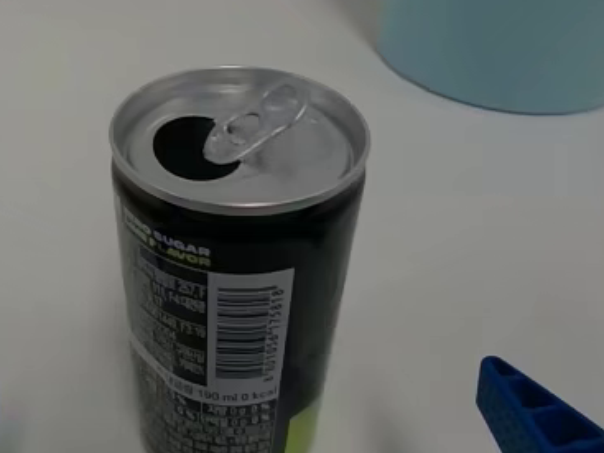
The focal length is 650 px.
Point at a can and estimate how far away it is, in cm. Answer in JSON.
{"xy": [237, 223], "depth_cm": 11.3}
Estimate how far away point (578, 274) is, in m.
0.247
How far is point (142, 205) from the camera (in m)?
0.119
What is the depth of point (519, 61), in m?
0.326
